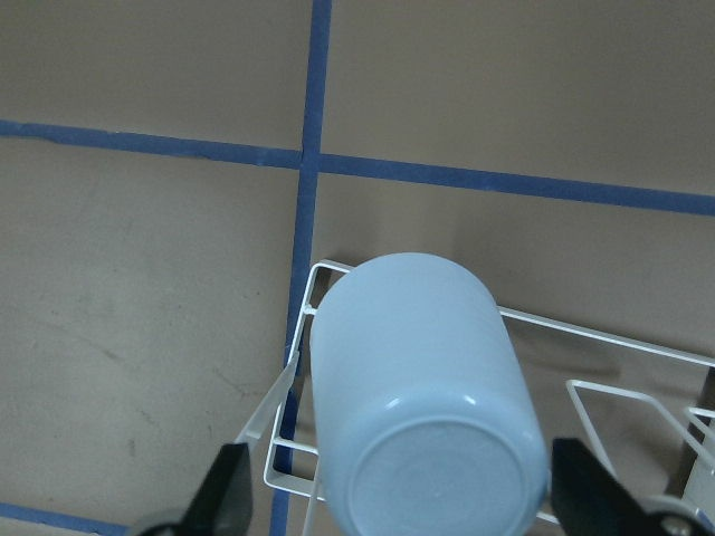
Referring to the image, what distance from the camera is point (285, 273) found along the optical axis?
0.287m

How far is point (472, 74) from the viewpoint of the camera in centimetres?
26.2

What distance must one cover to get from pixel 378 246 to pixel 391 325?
0.447 feet

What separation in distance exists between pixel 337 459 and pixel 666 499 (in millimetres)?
243

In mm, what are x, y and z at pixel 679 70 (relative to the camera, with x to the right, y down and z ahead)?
(156, -96, 252)

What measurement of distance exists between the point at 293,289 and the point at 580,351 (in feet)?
0.519

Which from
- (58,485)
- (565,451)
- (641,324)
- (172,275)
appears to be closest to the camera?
(565,451)

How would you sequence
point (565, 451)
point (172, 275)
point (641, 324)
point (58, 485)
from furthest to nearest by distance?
point (58, 485) > point (172, 275) > point (641, 324) > point (565, 451)

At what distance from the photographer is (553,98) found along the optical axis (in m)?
0.260

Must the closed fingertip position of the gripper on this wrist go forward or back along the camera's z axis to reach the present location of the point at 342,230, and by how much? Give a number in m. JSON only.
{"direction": "forward", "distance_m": 0.121}

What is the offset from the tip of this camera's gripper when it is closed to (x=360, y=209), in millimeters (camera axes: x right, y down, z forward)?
(-12, -89, 118)

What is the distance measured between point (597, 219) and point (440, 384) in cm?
18.5

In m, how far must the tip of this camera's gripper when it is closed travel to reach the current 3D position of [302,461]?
0.159

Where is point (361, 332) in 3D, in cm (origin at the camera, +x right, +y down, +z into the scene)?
(0.0, 1.9, 15.1)

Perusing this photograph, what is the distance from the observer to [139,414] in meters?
0.310

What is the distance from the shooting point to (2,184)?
0.297 metres

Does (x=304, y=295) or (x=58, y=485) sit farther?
(x=58, y=485)

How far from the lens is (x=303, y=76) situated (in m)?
0.271

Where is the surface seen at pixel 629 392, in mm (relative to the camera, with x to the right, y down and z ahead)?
(143, 66, 275)

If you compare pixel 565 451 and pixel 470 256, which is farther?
pixel 470 256

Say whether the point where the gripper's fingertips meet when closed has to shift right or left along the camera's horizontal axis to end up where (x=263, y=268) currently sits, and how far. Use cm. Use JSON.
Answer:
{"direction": "left", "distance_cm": 6.5}

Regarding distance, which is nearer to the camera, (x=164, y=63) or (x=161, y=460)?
(x=164, y=63)

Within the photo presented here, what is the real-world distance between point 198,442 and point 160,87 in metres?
0.203

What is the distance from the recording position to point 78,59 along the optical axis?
11.09 inches

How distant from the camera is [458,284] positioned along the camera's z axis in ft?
0.558

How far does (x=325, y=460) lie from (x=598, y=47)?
0.774 feet

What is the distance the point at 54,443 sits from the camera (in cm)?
31.9
